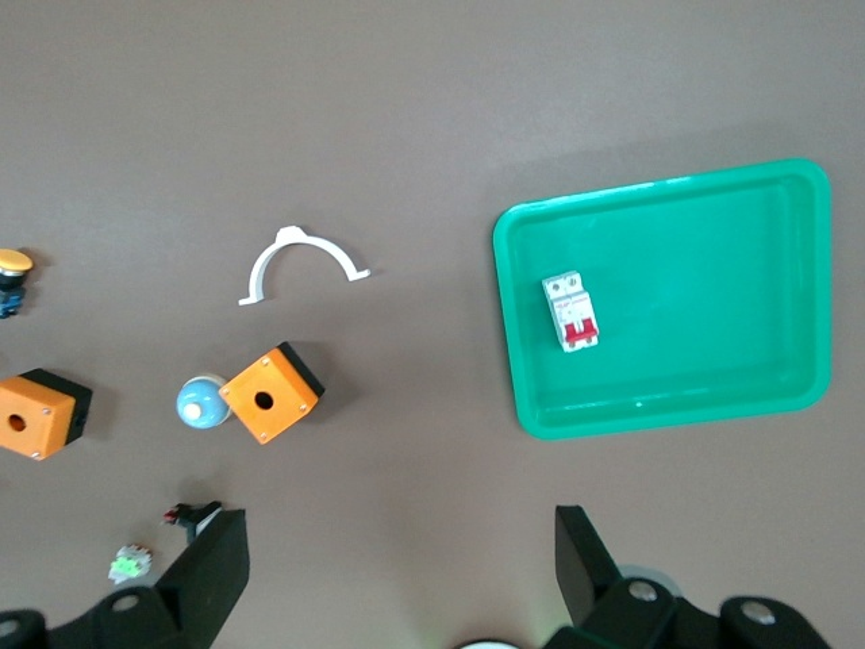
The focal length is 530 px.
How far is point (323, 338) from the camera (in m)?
0.609
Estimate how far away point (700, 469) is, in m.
0.611
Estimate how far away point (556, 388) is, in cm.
59.9
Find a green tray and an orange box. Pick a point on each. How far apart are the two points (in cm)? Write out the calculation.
Green tray: at (704, 269), depth: about 55.6 cm
Orange box: at (275, 392), depth: about 56.2 cm
Offset across the image: about 47.9 cm
Depth offset = 56.2 - 55.6 = 0.6 cm
Total distance = sqrt(offset across the image^2 + depth offset^2) = sqrt(47.9^2 + 0.6^2) = 47.9 cm
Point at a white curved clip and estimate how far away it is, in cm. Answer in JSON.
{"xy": [289, 235], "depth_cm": 56.9}
